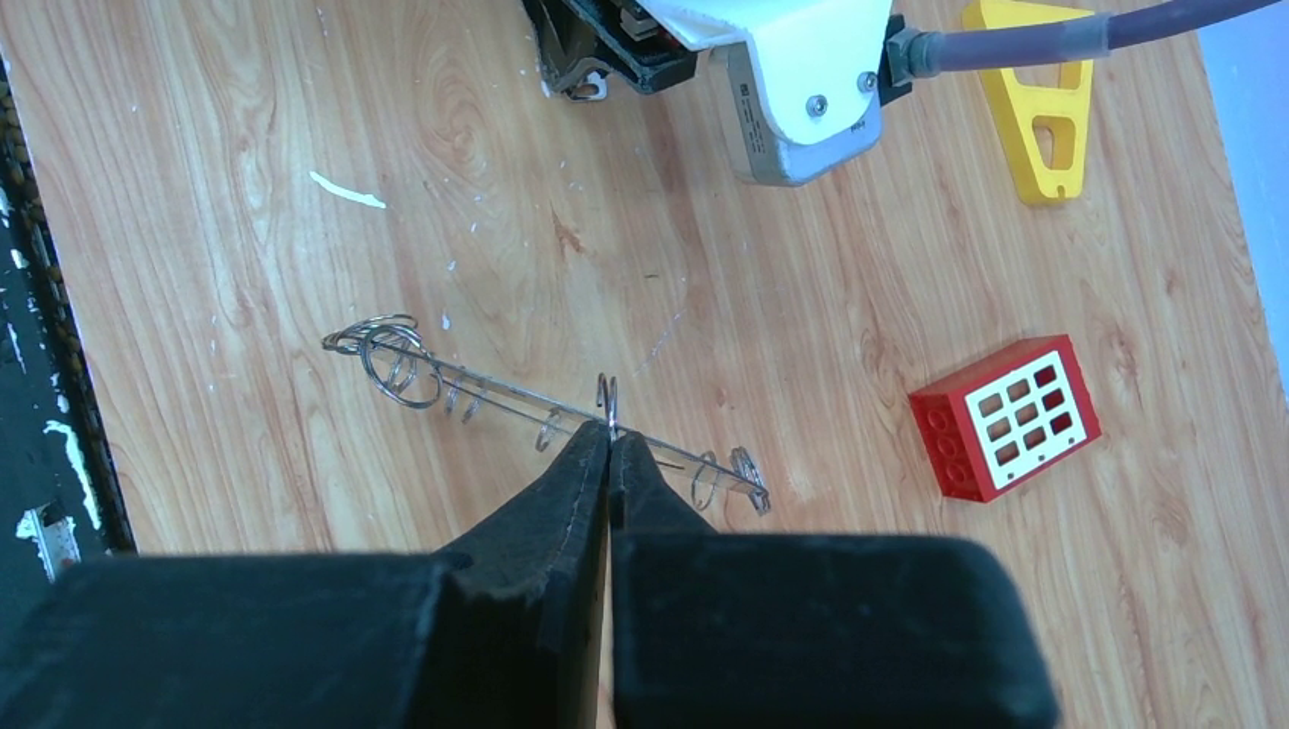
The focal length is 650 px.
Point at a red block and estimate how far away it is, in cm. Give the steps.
Location: (1005, 416)
Opposite edges: (930, 457), (1085, 381)
Apparent size = √((1085 − 930)² + (457 − 381)²) = 173 px
True size ≈ 10.0 cm
Depth = focal length × true size / apparent size = 650 × 10.0 / 173 = 37.6 cm
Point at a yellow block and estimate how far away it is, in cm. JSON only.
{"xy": [1031, 107], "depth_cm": 40.0}
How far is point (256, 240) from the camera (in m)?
0.28
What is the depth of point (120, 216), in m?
0.26
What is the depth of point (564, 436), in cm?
31.2
